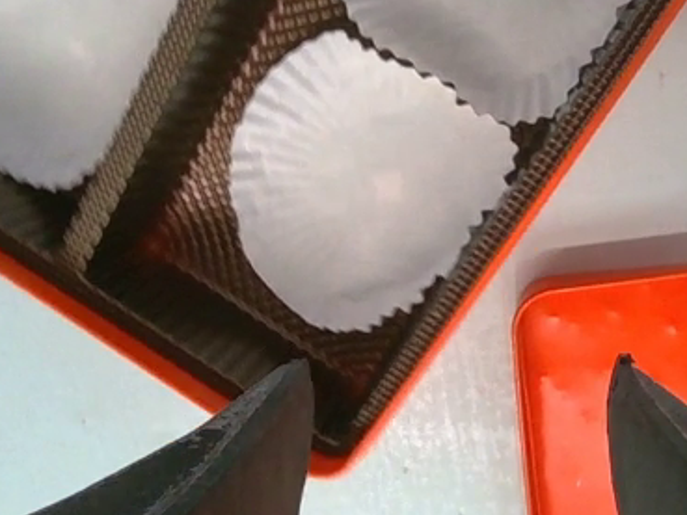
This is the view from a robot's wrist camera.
How far away does the surface at <486, 199> sit from the point where this was shot? Give it in millimeters. A rough figure will do.
Answer: 221
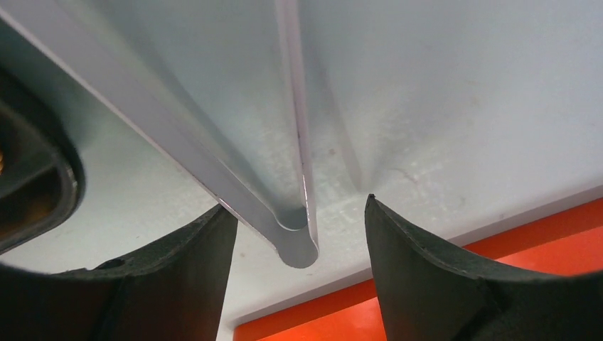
How far away does the surface at <58, 101> sit from the point where this was shot? Give it in millimeters. A rough figure will do.
Answer: 115
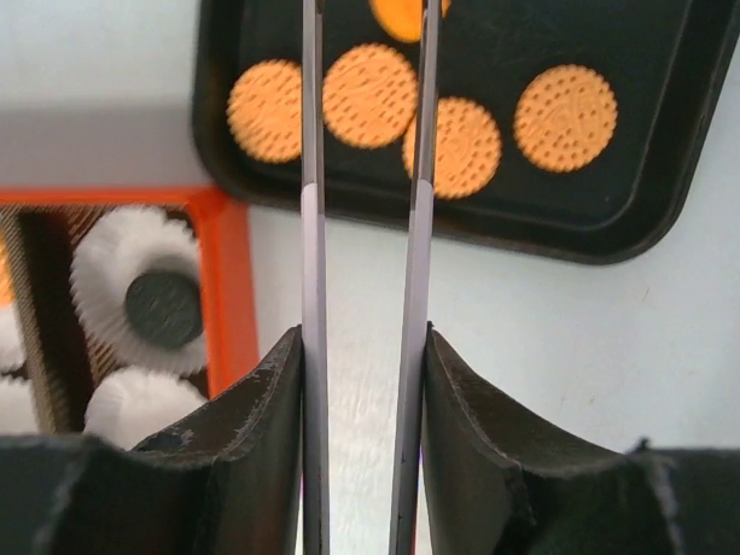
How far away does the surface at <615, 315> sit from the point where this was shot? Give it in millimeters. A rough figure will do.
Answer: 283
